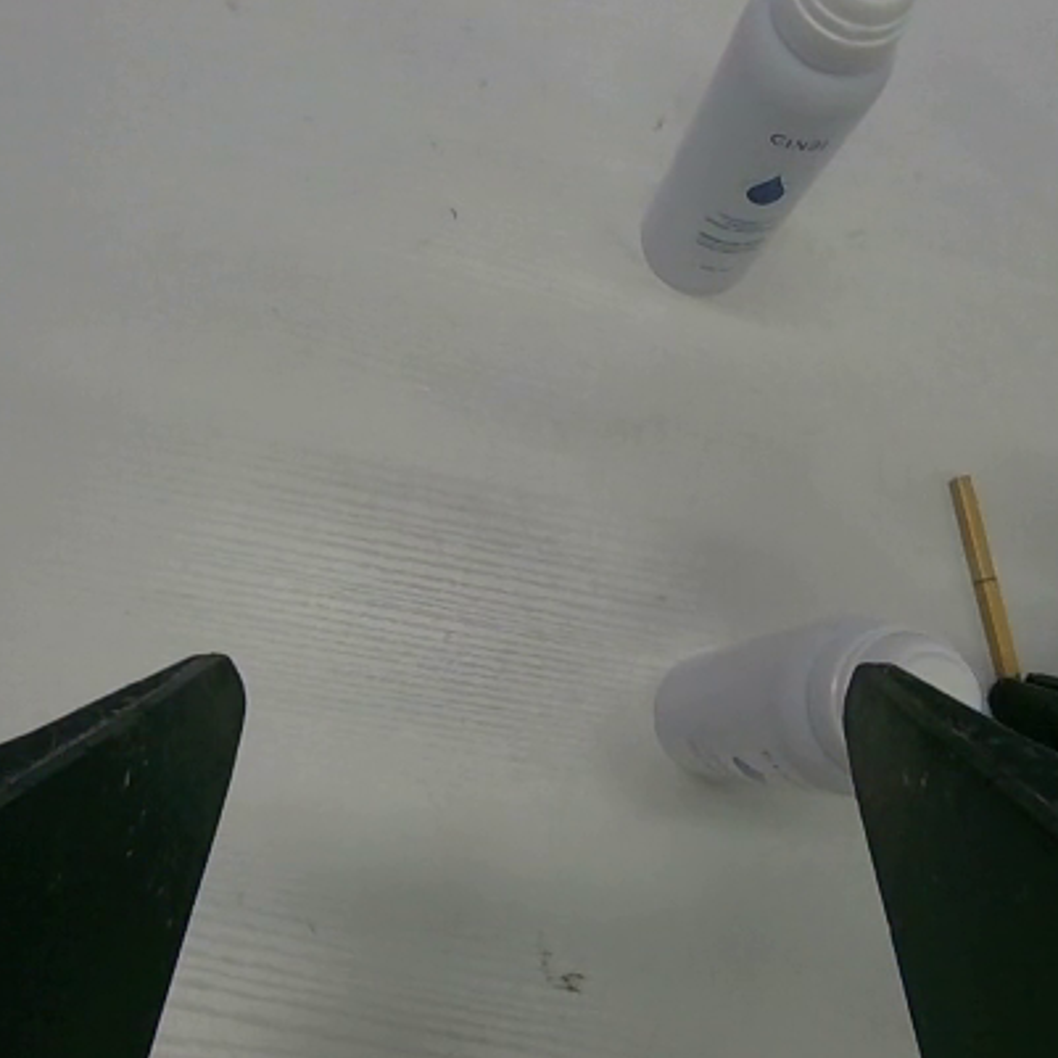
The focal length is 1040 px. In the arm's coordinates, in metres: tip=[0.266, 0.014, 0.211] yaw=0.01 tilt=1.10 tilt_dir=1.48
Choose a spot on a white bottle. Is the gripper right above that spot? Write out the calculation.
White bottle: pixel (811, 56)
Spot straight below the gripper: (451, 739)
Error right in the image ≈ 0.075 m
Error up in the image ≈ 0.163 m
Image right, in the arm's axes = (cos(yaw), sin(yaw)) = (cos(0.01), sin(0.01)) = (1.000, 0.010)
Image up, in the arm's axes = (-sin(yaw), cos(yaw)) = (-0.010, 1.000)
Move = error right · image right + error up · image up = 0.075 · (1.000, 0.010) + 0.163 · (-0.010, 1.000) = (0.073, 0.164) m
Goal = tip + move = (0.266, 0.014) + (0.073, 0.164) = (0.339, 0.178) m
Length of the move = √(0.073² + 0.164²) = 0.180 m
Lined up (within 0.02 m)? 0.180 ≥ 0.02, so no
